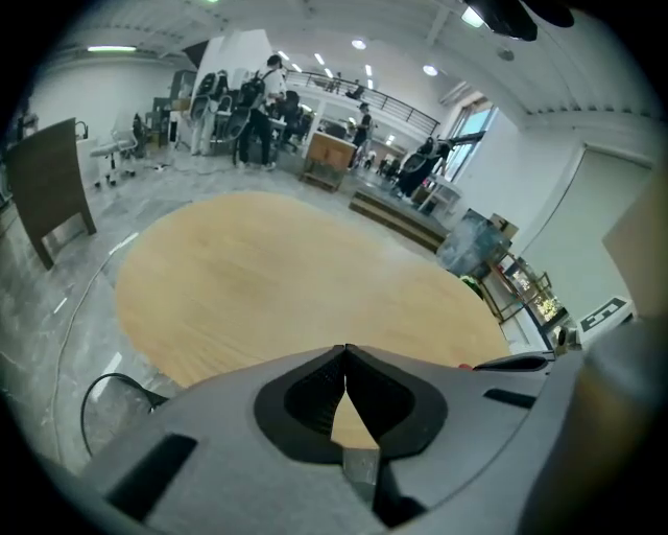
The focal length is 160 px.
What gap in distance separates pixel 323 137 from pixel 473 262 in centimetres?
249.4

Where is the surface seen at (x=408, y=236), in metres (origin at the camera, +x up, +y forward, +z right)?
(0.438, 2.104, 0.964)

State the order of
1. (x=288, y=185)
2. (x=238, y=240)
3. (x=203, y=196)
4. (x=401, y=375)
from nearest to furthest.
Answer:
(x=401, y=375)
(x=238, y=240)
(x=203, y=196)
(x=288, y=185)

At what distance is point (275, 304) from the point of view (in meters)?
0.20

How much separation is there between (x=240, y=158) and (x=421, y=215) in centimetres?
306.5

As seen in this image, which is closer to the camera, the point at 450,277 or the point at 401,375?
the point at 401,375

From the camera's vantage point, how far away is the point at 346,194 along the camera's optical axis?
8.224 feet

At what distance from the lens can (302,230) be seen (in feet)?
1.13

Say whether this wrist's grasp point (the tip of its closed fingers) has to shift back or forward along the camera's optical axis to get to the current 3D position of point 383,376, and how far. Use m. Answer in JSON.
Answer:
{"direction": "back", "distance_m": 0.040}

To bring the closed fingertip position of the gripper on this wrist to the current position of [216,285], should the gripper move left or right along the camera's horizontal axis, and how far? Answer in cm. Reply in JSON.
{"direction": "left", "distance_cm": 17.1}

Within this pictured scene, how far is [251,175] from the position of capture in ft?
5.65

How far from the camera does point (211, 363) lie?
0.12 meters

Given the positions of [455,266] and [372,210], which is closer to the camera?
[455,266]

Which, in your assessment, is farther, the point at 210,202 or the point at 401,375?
the point at 210,202

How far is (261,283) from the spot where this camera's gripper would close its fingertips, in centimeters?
15.8

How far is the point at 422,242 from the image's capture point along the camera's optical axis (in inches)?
83.23

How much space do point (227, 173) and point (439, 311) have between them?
2366 mm

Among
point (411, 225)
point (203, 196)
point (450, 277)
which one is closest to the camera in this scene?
point (450, 277)

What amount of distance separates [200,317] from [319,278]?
176 mm

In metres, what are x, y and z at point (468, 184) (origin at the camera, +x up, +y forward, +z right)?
(1.701, 2.475, 2.606)

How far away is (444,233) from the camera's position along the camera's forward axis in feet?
7.74

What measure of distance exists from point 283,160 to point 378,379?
3066 millimetres

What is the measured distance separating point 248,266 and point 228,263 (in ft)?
0.11

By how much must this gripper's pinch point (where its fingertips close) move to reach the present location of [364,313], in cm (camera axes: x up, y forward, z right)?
(-1.9, 12.9, 3.0)

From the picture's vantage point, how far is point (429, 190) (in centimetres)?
312.3

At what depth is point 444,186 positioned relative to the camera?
2.29 meters

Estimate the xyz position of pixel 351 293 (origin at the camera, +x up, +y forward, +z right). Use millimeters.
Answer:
(-43, 262, 18)
